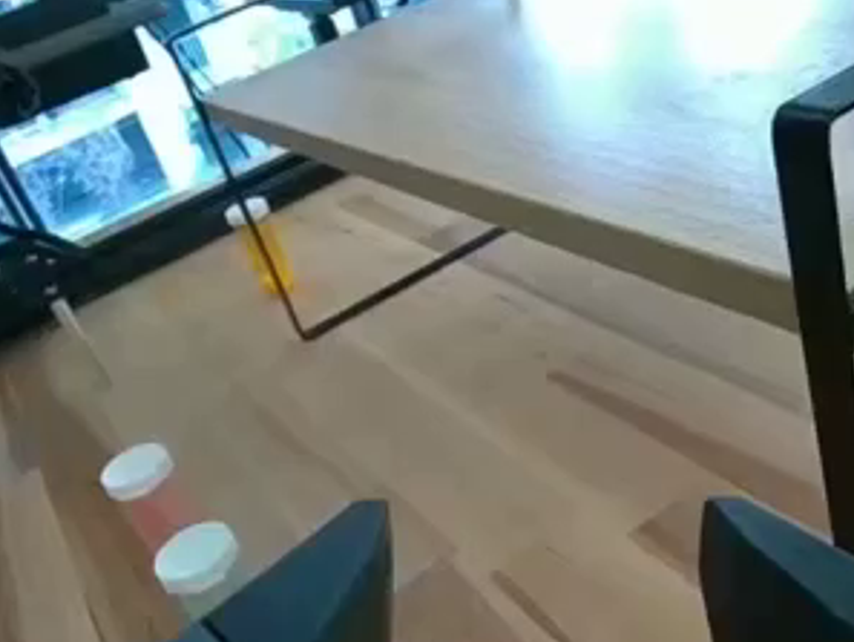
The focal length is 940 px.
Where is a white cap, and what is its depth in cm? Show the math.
Position in the image: (196, 559)
Edge pixels: (159, 578), (233, 541)
Span in the image = √((233 − 159)² + (578 − 541)²) = 83 px
Actual span ≈ 2.6 cm
Distance from the camera = focal length × actual span ÷ span in the image = 940 × 2.6 ÷ 83 = 29.4 cm
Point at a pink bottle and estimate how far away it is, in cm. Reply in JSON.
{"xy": [139, 476], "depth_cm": 34.9}
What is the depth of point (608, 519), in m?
0.348
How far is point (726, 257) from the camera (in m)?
0.179
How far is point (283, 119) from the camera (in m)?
0.384
